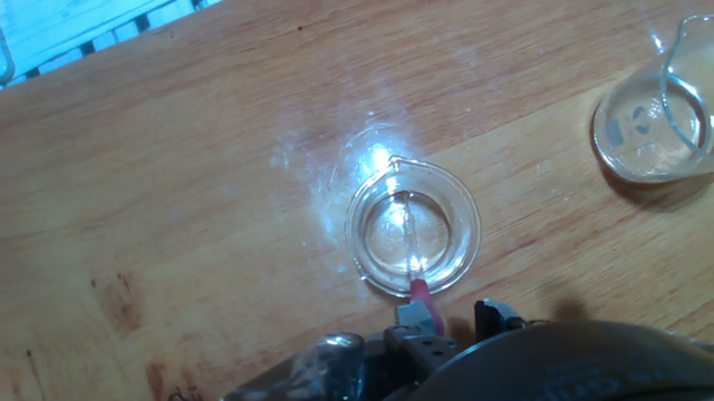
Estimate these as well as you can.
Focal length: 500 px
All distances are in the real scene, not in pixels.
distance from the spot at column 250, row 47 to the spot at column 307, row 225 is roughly 14 centimetres
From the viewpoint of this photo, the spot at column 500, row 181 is 35 centimetres away.
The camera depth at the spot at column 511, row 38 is 36 centimetres.
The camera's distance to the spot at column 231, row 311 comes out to 35 centimetres.
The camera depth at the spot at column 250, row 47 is 37 centimetres.
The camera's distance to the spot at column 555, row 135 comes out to 36 centimetres.
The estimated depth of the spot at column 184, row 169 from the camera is 36 centimetres.
